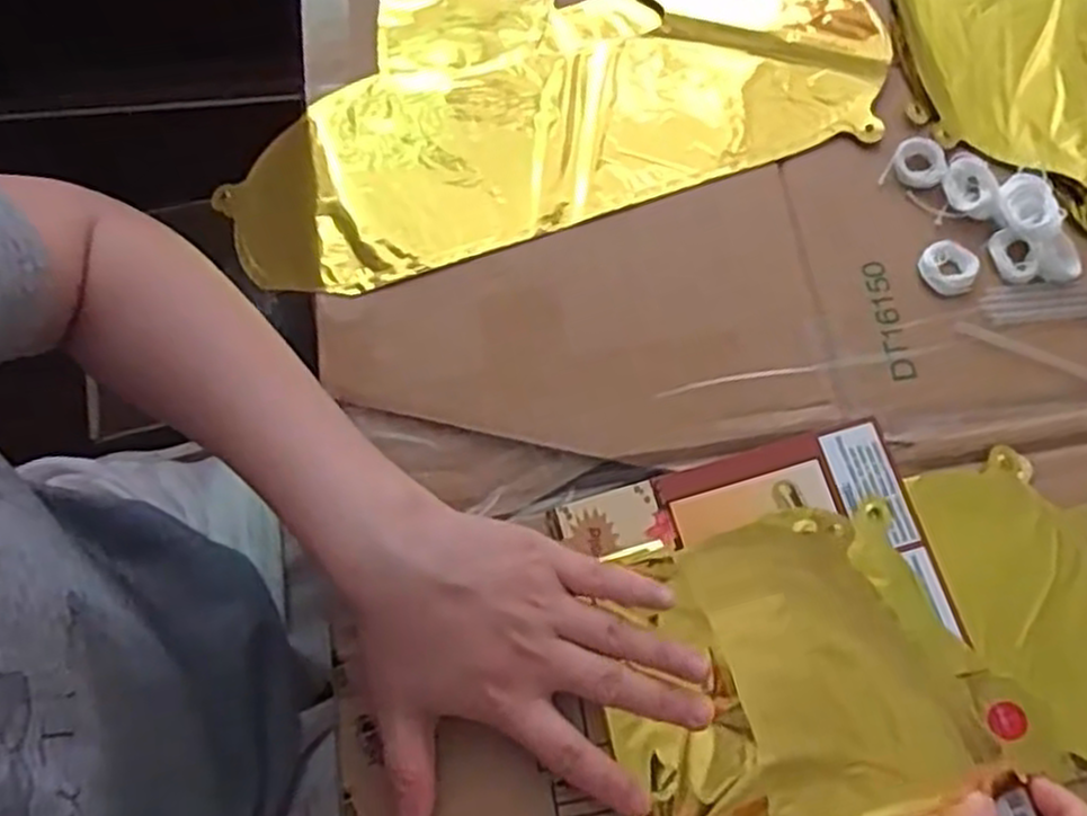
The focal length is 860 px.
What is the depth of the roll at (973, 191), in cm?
45.4
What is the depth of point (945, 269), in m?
0.44
